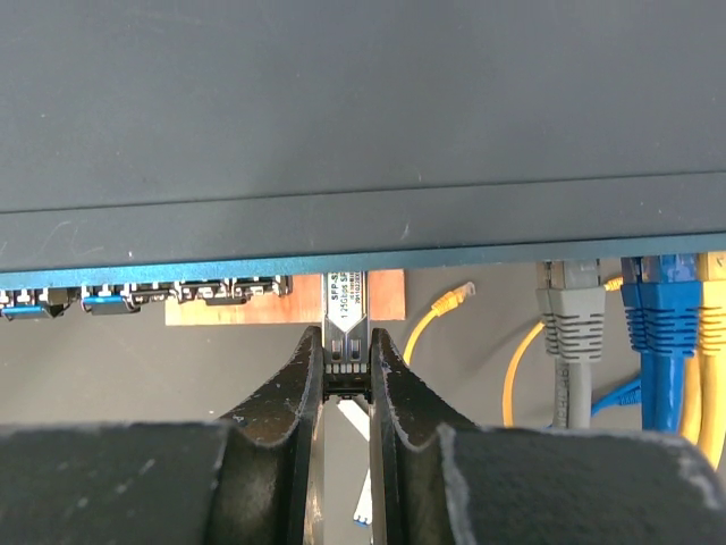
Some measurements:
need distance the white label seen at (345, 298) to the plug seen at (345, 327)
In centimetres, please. about 0.8 centimeters
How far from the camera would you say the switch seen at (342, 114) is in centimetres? about 11.5 centimeters
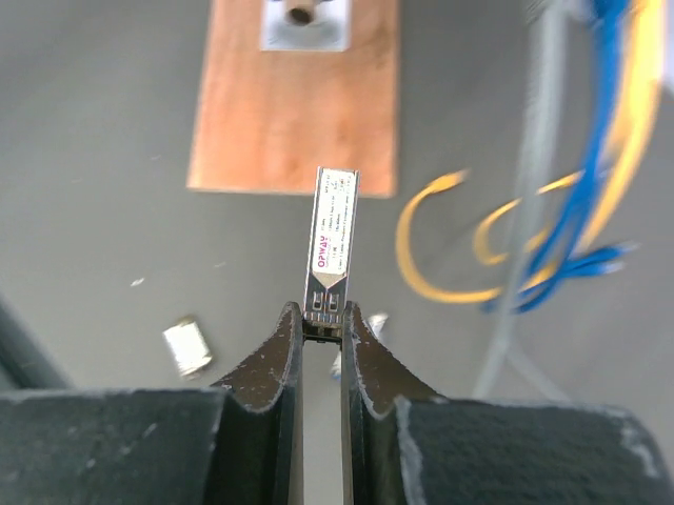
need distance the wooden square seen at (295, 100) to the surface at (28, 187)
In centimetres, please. about 32.0 centimeters
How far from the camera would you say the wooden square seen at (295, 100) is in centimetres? about 46.3 centimeters
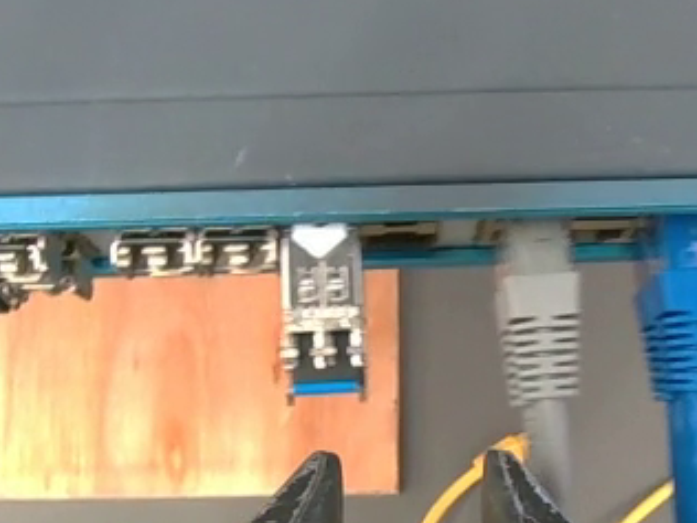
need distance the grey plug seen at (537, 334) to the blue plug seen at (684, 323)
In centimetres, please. about 2.7 centimeters
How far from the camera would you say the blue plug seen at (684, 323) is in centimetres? about 14.9 centimeters
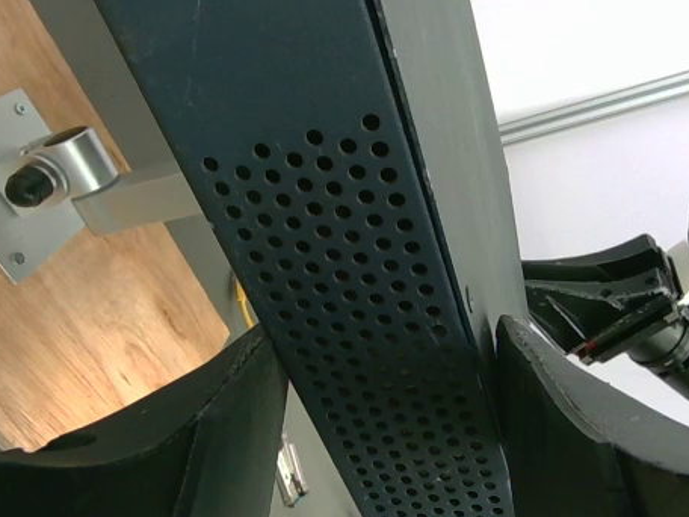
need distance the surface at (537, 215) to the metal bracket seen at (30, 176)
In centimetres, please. about 77.3 centimeters
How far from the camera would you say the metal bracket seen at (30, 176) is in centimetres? about 35.6 centimeters
